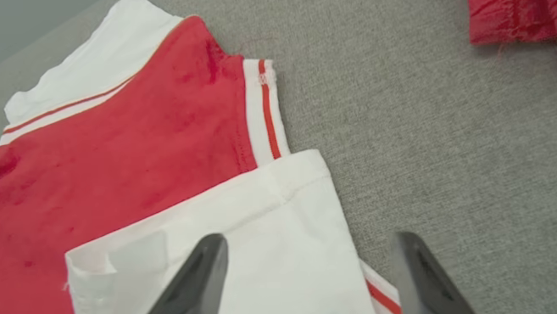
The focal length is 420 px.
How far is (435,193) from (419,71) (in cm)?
6.0

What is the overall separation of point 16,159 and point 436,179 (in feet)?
0.852

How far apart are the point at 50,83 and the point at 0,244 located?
134mm

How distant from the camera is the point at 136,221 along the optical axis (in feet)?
0.645

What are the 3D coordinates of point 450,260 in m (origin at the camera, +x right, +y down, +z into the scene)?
(0.062, 0.037, 0.144)

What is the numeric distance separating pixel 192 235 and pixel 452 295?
0.419ft

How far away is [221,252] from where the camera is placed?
9.7 centimetres

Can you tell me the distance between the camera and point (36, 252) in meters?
0.232

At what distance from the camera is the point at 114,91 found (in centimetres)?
27.5

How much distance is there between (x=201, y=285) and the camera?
85 millimetres

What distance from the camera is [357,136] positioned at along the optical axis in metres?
0.185

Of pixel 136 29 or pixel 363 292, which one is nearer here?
pixel 363 292

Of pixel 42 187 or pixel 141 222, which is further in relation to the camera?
pixel 42 187

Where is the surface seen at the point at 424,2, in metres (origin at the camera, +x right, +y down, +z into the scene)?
(0.071, -0.074, 0.210)

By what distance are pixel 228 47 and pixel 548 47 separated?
0.165 m

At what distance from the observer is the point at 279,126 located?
20.1 cm

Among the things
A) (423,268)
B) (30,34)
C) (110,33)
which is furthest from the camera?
(30,34)

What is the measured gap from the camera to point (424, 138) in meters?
0.171

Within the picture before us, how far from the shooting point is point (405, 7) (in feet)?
0.701

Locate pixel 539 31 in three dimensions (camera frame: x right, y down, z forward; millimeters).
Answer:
(101, -48, 164)

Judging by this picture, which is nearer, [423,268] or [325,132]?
[423,268]

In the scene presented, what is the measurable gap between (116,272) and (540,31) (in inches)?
7.69

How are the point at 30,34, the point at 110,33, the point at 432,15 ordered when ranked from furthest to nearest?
1. the point at 30,34
2. the point at 110,33
3. the point at 432,15
